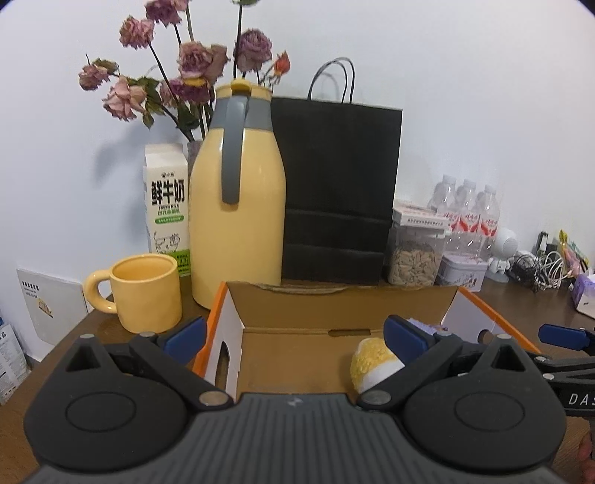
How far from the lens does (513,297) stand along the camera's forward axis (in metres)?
0.472

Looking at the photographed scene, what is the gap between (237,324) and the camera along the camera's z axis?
31.8cm

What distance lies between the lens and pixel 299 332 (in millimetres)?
342

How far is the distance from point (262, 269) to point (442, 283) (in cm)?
37.0

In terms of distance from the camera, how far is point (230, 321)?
289 millimetres

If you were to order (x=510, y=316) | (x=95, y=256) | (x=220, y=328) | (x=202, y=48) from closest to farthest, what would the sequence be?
(x=220, y=328) < (x=202, y=48) < (x=510, y=316) < (x=95, y=256)

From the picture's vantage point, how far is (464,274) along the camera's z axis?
1.580 ft

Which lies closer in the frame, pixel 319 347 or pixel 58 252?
pixel 319 347

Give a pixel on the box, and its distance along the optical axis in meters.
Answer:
(335, 302), 0.335 meters

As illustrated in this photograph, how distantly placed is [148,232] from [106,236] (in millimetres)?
310

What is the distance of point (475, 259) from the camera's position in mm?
505

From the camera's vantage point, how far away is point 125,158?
0.557 m

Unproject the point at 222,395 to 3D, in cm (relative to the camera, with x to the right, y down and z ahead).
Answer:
(-1.8, 3.6, 6.0)

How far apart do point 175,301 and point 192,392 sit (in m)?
0.297

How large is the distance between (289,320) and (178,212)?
260mm

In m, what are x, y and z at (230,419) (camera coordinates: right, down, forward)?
(-0.014, 0.037, 0.051)

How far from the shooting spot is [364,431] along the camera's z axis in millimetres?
47

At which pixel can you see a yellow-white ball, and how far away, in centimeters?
(372,363), 22.1 centimeters

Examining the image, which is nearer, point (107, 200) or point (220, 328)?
point (220, 328)
